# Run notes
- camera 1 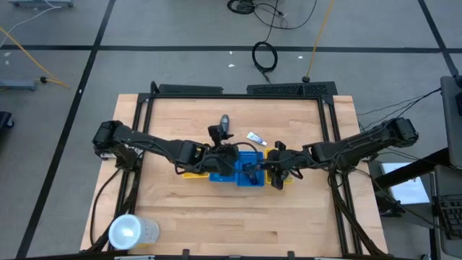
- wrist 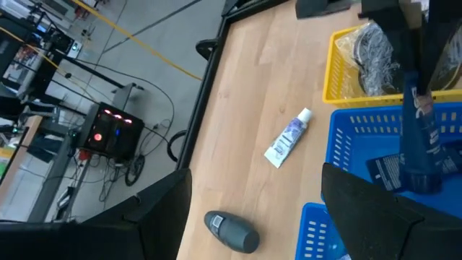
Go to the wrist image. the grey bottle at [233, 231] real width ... 1.7 inches
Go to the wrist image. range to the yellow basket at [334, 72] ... 12.5 inches
